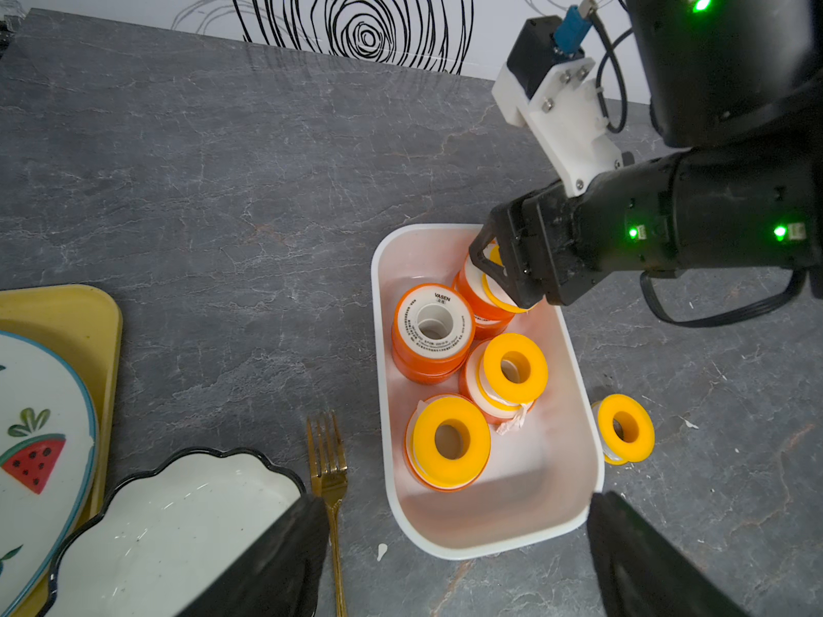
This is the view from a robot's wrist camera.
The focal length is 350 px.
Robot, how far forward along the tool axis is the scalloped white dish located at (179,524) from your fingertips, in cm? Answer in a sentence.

Moving straight along its axis, the tool tip reaches the level of the scalloped white dish located at (179,524) after 8.5 centimeters.

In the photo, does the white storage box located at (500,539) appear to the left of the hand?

no

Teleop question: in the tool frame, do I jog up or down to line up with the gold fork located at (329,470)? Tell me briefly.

The gripper should go down.

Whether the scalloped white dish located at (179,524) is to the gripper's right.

no

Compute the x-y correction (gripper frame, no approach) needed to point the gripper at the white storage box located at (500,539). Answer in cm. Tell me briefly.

Go 2.9 centimeters right and 14.2 centimeters down.

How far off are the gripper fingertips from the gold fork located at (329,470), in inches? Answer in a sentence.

From the end effector fingertips to the gold fork located at (329,470) it is 8.3 inches.

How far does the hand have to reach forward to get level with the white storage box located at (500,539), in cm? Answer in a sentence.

Ignoring sideways offset, the white storage box located at (500,539) is ahead of the fingertips along the gripper's pointing direction by 7.8 centimeters.

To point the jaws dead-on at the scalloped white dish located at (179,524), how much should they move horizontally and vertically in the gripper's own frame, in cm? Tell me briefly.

Move the gripper 18.7 centimeters left and 13.7 centimeters down.

